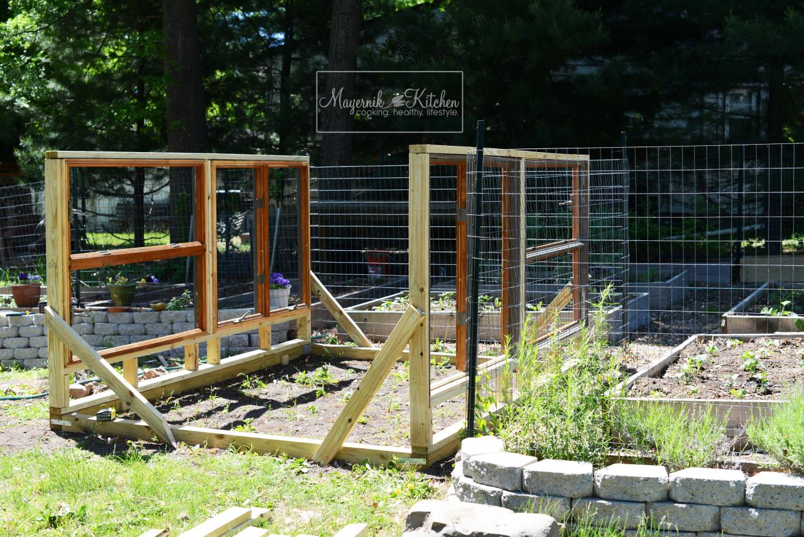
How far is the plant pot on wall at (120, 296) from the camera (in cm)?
943.8
